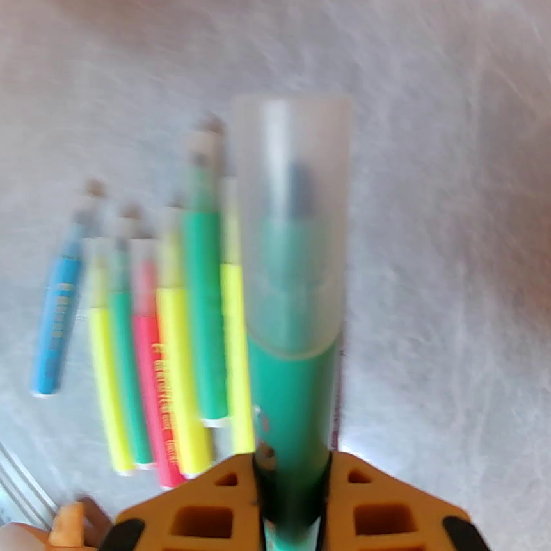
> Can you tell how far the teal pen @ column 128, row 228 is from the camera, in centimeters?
About 20.5 centimeters.
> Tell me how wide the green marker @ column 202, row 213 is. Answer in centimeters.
About 1.4 centimeters.
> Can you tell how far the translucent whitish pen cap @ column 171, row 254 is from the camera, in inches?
About 7.5 inches.
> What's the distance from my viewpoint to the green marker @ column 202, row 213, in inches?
About 7.2 inches.
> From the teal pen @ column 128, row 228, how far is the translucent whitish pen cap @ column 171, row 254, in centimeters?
About 3.3 centimeters.
